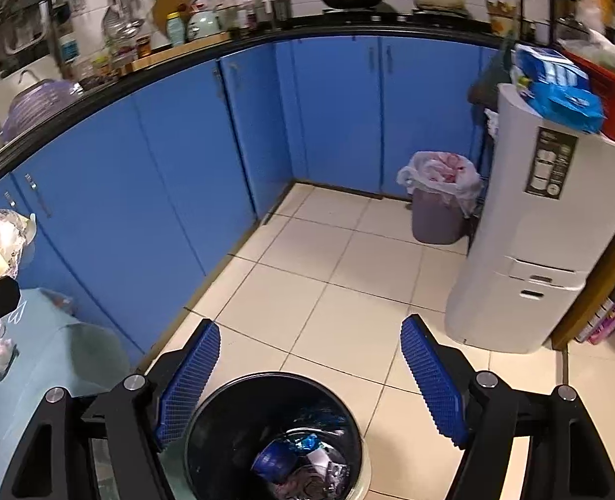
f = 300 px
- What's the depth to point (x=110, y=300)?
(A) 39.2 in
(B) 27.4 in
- (B) 27.4 in
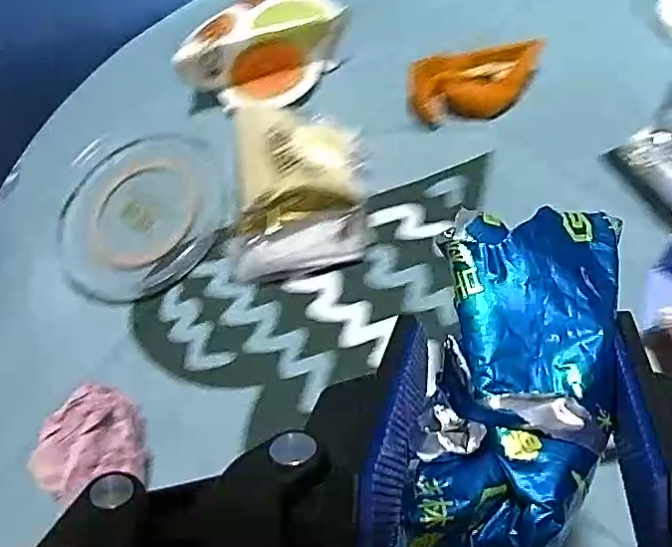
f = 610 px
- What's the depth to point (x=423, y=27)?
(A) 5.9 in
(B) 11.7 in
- (B) 11.7 in
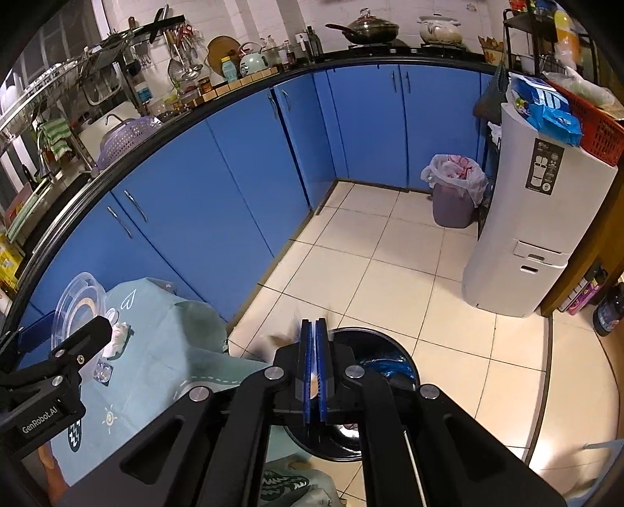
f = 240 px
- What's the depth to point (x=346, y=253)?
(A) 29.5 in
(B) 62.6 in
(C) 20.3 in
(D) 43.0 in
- (D) 43.0 in
